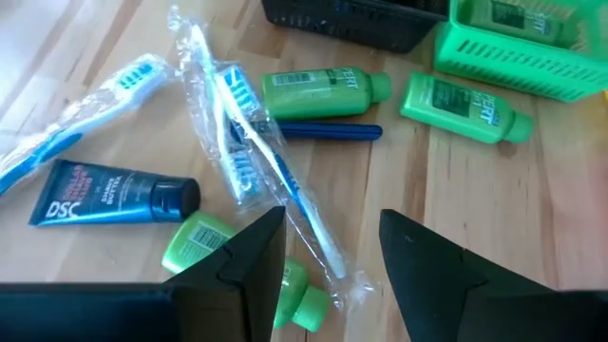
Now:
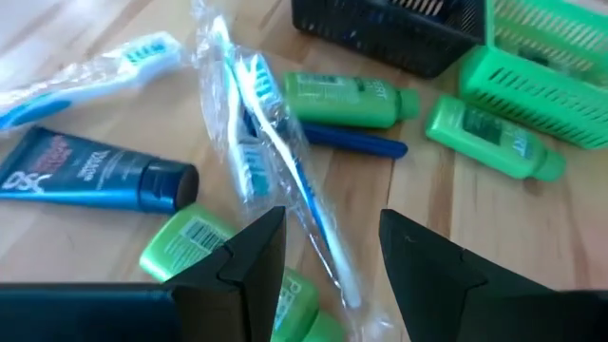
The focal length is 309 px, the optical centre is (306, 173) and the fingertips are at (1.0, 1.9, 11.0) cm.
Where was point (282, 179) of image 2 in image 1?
[268, 178]
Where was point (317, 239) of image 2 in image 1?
[303, 227]
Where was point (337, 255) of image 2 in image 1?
[322, 240]
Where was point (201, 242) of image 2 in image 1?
[207, 244]
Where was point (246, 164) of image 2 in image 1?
[237, 170]
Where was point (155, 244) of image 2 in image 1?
[172, 248]
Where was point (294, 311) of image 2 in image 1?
[288, 288]
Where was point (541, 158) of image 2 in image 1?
[510, 121]
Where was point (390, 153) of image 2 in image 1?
[366, 137]
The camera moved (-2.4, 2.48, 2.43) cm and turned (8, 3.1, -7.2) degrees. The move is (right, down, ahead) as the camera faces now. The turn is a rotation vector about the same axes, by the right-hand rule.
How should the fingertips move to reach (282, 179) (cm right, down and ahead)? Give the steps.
In image 1: (268, 178)
Lens distortion: small
Without the rotation = (268, 178) rotated by (-8, -3.1, 7.2) degrees = (247, 216)
Shift in y = 216 - 179 = 37 px
Pixels from centre = 216 - 173 = 43 px
Depth = (focal length * move down - pixels from centre * move ahead) / shift = (309 * 2.48 - 43 * 2.43) / 37 = (766.32 - 104.49) / 37 = 661.83 / 37 = 17.9 cm
Right of the camera = (x - centre x) * depth / focal length = (282 - 306) * 17.9 / 309 = -1.4 cm
Down from the camera = (y - centre y) * depth / focal length = (179 - 173) * 17.9 / 309 = 0.3 cm
From the fingertips = (right, down, depth) - fingertips = (-1.4, 0.3, 17.9) - (1.0, 1.9, 11.0) = (-2.4, -1.6, 6.9) cm
Between the fingers? no
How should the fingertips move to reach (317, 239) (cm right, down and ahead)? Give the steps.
In image 1: (303, 227)
Lens distortion: small
Without the rotation = (303, 227) rotated by (-8, -3.1, 7.2) degrees = (276, 271)
Shift in x = 276 - 317 = -41 px
Pixels from centre = 276 - 306 = -30 px
Depth = (focal length * move right - pixels from centre * move ahead) / shift = (309 * (-2.4) - (-30) * 2.43) / (-41) = (-741.6 - (-72.9)) / (-41) = -668.7 / (-41) = 16.3 cm
Right of the camera = (x - centre x) * depth / focal length = (317 - 306) * 16.3 / 309 = 0.6 cm
Down from the camera = (y - centre y) * depth / focal length = (239 - 173) * 16.3 / 309 = 3.5 cm
From the fingertips = (right, down, depth) - fingertips = (0.6, 3.5, 16.3) - (1.0, 1.9, 11.0) = (-0.4, 1.6, 5.3) cm
Between the fingers? no
